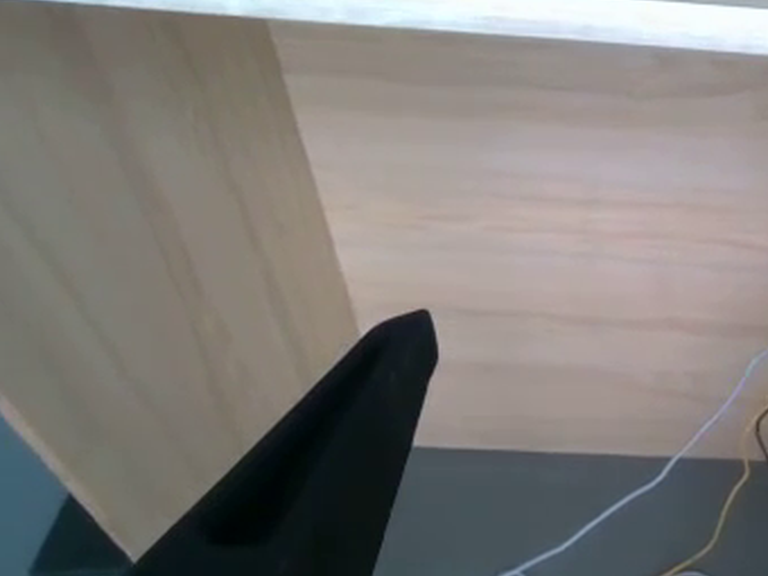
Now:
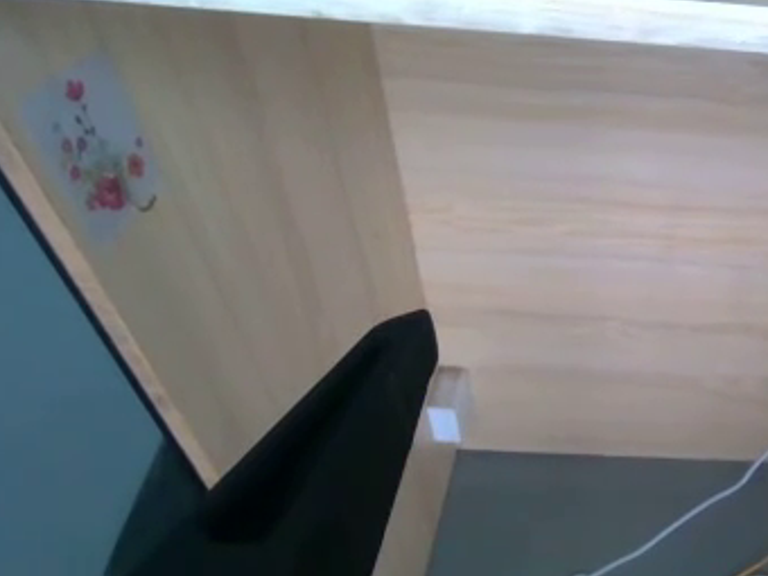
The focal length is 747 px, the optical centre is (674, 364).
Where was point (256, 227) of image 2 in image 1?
[112, 217]
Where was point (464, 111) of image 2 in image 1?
[367, 107]
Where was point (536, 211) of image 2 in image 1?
[449, 206]
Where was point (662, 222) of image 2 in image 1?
[576, 217]
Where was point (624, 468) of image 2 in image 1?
[562, 464]
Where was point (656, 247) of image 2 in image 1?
[572, 242]
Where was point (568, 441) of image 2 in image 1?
[505, 437]
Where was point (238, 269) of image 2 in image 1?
[89, 259]
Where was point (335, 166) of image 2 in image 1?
[219, 159]
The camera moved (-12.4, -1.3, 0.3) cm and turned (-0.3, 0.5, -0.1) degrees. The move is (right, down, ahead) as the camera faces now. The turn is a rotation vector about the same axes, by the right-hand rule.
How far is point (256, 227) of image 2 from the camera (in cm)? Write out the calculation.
Same point in image 1: (112, 217)
Lens distortion: too large to triangulate
Depth by eye ≈ 57.4 cm
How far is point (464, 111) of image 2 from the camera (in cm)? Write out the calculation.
Same point in image 1: (367, 107)
Lens distortion: small
With the camera's turn undone = (367, 107) rotated by (0.3, -0.5, 0.1) degrees = (359, 101)
Shift in x = 359 - 464 = -105 px
Pixels from centre = 359 - 674 = -315 px
Depth = (focal length × move right - pixels from centre × move ahead) / shift = (747 × (-12.4) - (-315) × 0.3) / (-105) = (-9262.8 - (-94.5)) / (-105) = -9168.3 / (-105) = 87.3 cm
